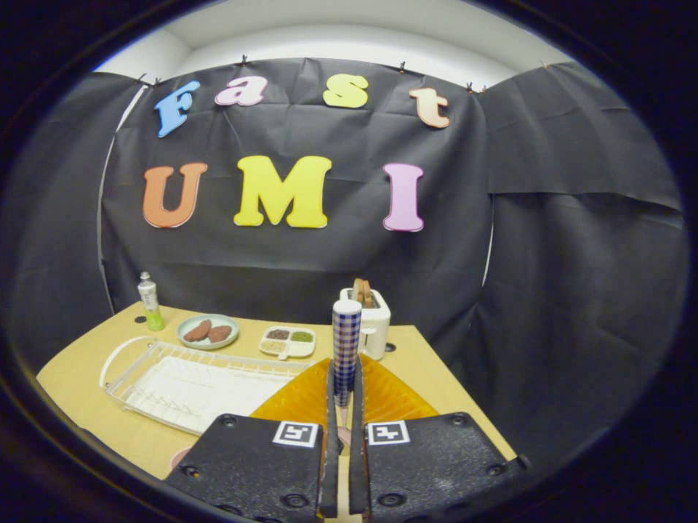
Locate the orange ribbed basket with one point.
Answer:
[393,396]

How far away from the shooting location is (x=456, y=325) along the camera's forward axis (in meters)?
0.957

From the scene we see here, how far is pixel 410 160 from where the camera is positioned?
32.78 inches

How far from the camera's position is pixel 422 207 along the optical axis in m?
0.862

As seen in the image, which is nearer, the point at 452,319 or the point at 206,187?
the point at 206,187

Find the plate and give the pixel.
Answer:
(177,457)

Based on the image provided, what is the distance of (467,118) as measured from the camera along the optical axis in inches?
32.35

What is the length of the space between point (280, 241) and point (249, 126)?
0.563 meters

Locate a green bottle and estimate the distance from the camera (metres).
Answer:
(150, 301), 0.500 metres

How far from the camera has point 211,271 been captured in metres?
0.774

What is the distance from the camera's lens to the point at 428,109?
806mm

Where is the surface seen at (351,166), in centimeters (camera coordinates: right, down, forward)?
(1.1, -40.7, 81.1)

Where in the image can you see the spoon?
(346,338)

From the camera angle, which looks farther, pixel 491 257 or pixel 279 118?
pixel 491 257

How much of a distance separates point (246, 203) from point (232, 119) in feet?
1.468

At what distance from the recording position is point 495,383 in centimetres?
68.7

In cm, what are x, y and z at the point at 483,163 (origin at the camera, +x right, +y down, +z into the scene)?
(61.7, -52.1, 85.8)

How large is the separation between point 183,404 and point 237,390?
134mm

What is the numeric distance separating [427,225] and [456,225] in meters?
0.140

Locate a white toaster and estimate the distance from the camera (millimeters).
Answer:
(374, 319), 545 millimeters

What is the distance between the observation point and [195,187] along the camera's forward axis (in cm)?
70.9

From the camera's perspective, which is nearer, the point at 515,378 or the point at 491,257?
the point at 515,378

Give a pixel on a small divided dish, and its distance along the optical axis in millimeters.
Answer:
(288, 341), 617 millimeters
